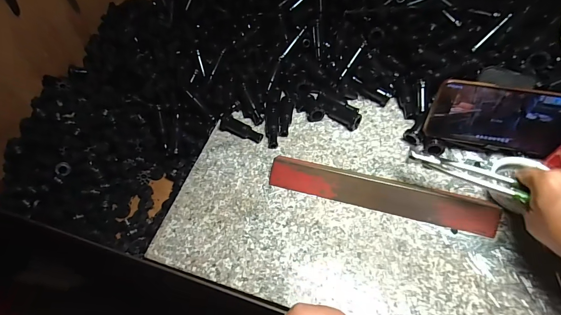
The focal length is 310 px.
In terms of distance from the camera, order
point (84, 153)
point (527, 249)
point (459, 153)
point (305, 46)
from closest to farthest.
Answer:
point (527, 249) → point (84, 153) → point (459, 153) → point (305, 46)

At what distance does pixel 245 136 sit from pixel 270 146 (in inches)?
1.67

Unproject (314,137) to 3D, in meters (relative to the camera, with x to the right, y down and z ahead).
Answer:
(0.048, -0.029, 0.468)

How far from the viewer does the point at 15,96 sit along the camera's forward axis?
39.1 centimetres

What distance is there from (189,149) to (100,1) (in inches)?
12.55

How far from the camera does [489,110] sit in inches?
16.36

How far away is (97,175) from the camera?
0.405 meters

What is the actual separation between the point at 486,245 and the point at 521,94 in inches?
7.36

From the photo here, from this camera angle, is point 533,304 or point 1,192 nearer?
point 533,304

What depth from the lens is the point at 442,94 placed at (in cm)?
41.1

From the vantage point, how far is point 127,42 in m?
0.496

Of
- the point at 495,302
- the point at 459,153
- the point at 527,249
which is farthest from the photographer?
the point at 459,153

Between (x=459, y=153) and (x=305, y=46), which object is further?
(x=305, y=46)

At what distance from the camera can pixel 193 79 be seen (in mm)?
485

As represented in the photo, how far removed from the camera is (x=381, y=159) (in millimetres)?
444

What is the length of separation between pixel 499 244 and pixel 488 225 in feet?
0.071

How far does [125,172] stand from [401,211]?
365 millimetres

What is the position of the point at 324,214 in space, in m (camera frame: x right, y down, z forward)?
(0.052, 0.069, 0.390)

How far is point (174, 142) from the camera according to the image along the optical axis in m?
0.448

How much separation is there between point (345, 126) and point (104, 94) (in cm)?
36.7

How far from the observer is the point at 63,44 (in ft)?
1.502

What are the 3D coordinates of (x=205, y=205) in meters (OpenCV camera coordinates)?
(-0.098, 0.061, 0.393)

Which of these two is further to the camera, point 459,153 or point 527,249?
point 459,153
